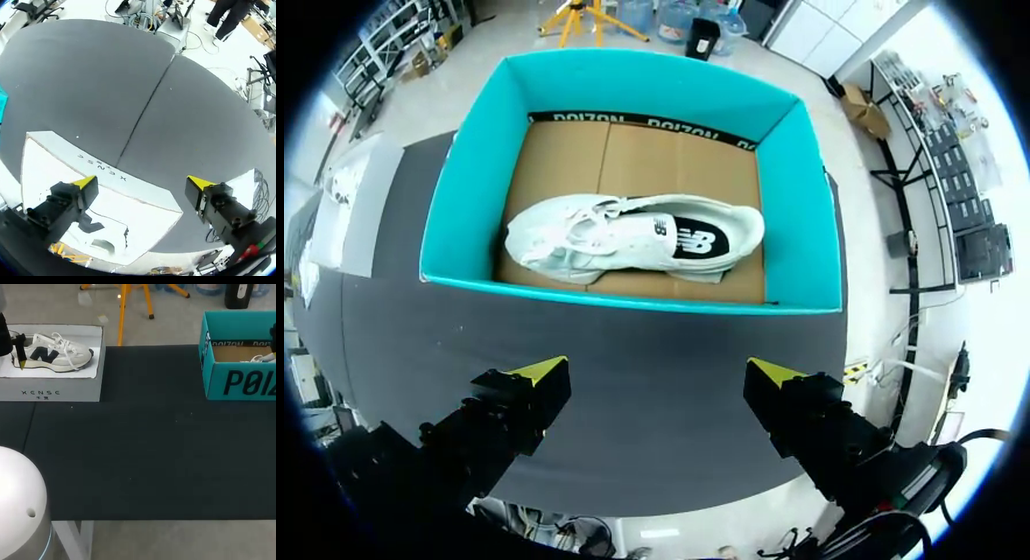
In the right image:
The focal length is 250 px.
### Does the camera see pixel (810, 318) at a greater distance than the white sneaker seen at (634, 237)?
Yes

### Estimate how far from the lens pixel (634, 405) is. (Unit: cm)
Roughly 30.8 centimeters

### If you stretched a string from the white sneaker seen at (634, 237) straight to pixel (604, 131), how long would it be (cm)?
Roughly 22.1 centimeters

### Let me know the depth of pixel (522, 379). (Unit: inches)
Roughly 2.8 inches

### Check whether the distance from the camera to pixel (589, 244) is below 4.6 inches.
No

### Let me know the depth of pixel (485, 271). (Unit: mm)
Roughly 260 millimeters

